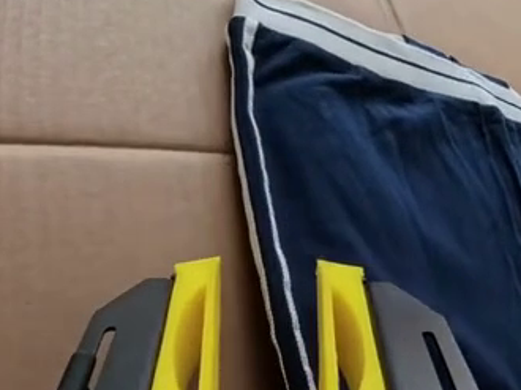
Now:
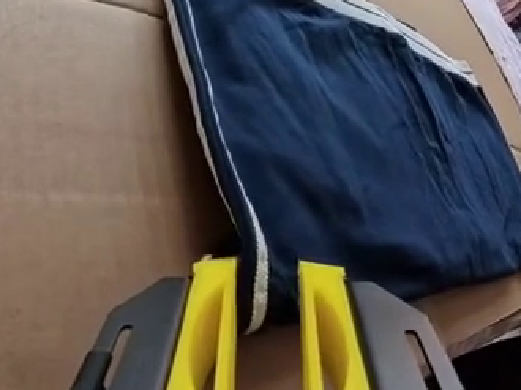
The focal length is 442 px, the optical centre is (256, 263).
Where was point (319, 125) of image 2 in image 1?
[407, 273]
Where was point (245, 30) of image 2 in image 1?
[326, 161]
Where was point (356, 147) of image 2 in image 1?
[443, 282]
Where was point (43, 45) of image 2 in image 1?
[96, 235]
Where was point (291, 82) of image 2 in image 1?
[379, 224]
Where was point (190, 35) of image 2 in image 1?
[267, 196]
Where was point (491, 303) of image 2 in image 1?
out of view
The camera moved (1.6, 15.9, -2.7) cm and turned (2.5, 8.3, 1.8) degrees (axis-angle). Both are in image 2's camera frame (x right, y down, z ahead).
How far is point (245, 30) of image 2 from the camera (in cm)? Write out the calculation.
Match in image 1: (326, 161)
Lens distortion: too large to triangulate
Depth ≈ 40.1 cm
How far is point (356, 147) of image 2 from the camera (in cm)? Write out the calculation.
Match in image 1: (443, 282)
Lens distortion: too large to triangulate
Depth ≈ 46.7 cm
